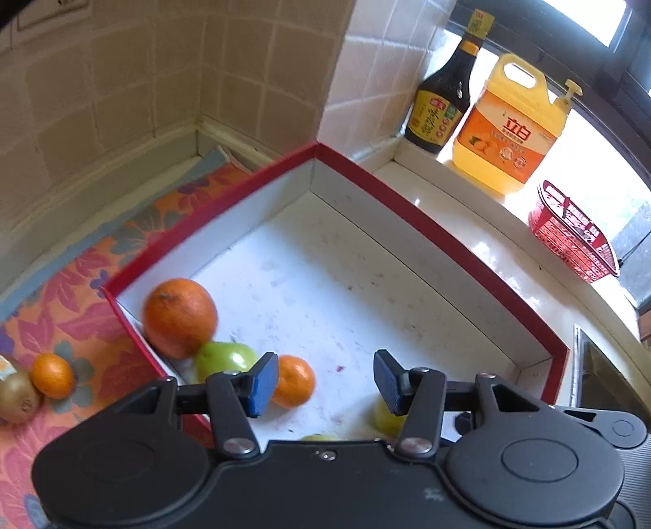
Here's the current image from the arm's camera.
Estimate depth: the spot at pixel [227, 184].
316 millimetres

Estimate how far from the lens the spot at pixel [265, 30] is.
222 millimetres

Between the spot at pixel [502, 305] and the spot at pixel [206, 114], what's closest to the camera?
the spot at pixel [502, 305]

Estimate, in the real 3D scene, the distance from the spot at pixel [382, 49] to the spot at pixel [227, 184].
231 millimetres

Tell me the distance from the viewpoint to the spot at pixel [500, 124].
361 millimetres

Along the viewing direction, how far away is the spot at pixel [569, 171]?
417 millimetres

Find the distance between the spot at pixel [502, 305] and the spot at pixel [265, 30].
351 millimetres

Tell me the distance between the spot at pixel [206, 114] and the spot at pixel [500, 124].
429 millimetres

